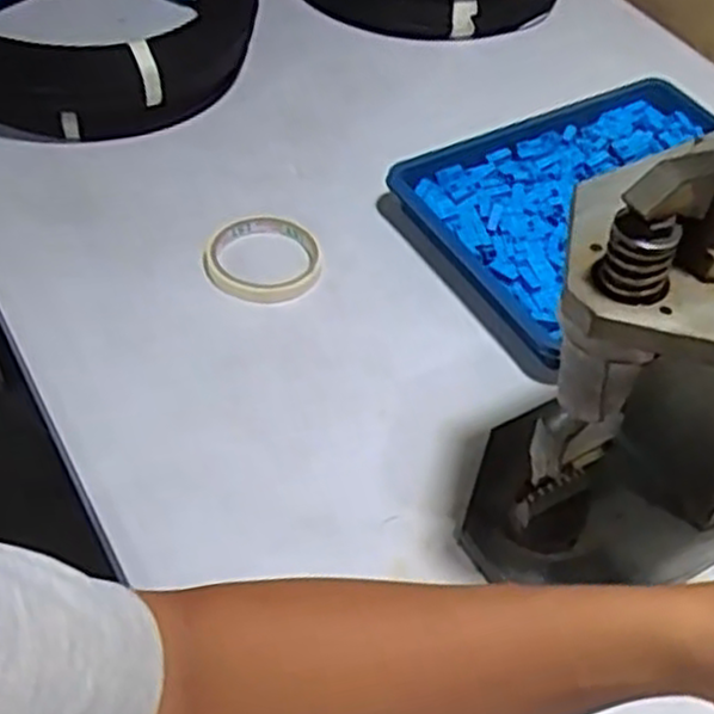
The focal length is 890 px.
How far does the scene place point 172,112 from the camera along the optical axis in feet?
2.621

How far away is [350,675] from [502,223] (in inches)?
18.15

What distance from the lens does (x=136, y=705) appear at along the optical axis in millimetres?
350

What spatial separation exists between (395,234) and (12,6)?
471 mm

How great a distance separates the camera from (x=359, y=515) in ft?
1.851

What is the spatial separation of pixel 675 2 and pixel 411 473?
799 millimetres

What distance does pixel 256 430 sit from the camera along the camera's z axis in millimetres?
606

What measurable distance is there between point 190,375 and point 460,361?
0.194 m

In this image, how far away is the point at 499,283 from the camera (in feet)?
2.258

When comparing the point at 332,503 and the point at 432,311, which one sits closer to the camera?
the point at 332,503

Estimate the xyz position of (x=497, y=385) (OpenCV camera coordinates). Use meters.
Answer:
(0.102, 0.021, 0.637)

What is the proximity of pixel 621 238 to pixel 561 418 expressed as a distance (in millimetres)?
120

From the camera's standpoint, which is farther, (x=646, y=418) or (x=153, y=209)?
(x=153, y=209)

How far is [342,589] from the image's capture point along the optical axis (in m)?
0.407

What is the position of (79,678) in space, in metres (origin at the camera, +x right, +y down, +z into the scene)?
(-0.100, 0.117, 0.322)

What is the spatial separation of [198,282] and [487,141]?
11.06 inches

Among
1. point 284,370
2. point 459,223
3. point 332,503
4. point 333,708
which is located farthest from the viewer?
point 459,223

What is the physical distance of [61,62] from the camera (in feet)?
2.454

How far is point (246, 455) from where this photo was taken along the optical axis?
0.590 meters

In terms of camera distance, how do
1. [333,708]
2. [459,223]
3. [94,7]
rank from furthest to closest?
[94,7], [459,223], [333,708]

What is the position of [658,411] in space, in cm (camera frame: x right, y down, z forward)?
(19.0, 3.4, 54.9)

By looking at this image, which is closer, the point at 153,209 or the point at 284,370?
the point at 284,370

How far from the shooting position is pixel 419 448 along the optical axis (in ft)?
1.972
